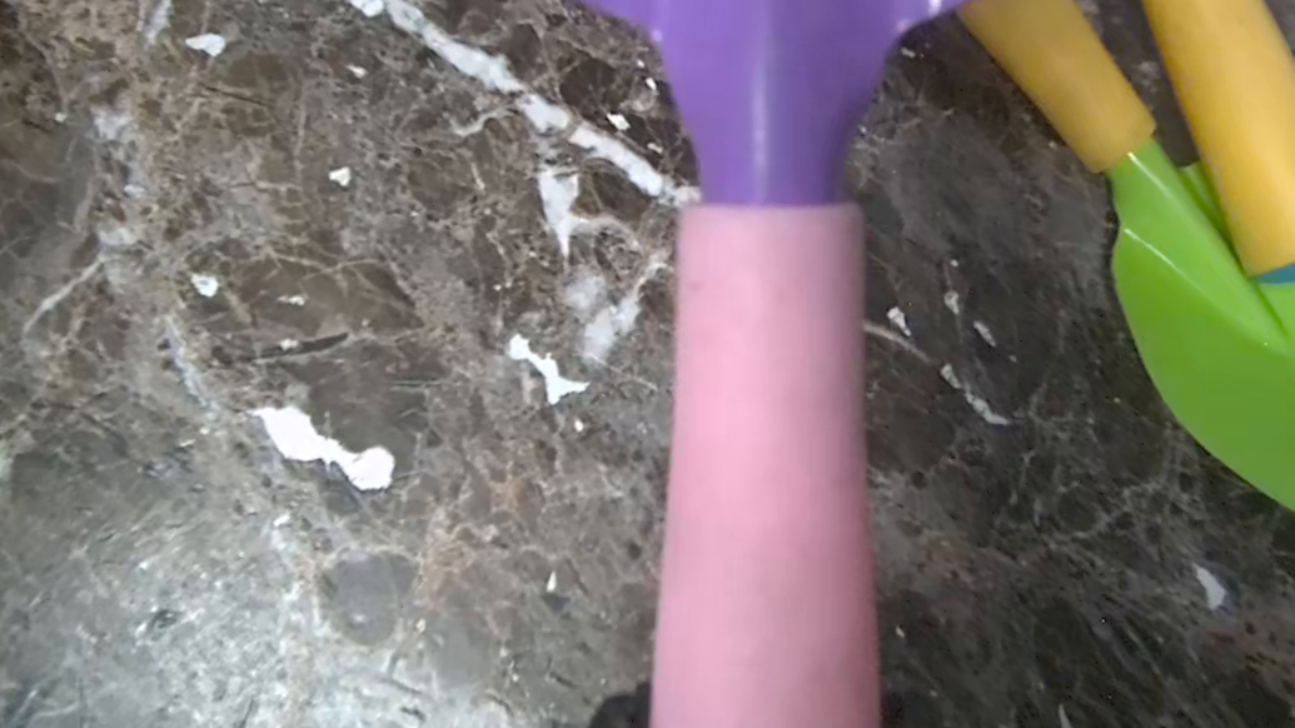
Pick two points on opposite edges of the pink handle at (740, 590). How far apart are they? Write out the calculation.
Actual span ≈ 1.9 cm
Edge pixels: (661, 589), (875, 592)
Apparent span = √((875 - 661)² + (592 - 589)²) = 214 px
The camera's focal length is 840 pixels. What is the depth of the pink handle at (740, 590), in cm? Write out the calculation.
Distance from the camera = focal length × actual span / apparent span = 840 × 1.9 / 214 = 7.5 cm
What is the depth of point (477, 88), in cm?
19.5
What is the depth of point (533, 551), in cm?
16.7
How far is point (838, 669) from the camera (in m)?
0.071
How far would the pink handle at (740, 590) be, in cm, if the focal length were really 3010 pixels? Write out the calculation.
Distance from the camera = focal length × actual span / apparent span = 3010 × 1.9 / 214 = 26.7 cm
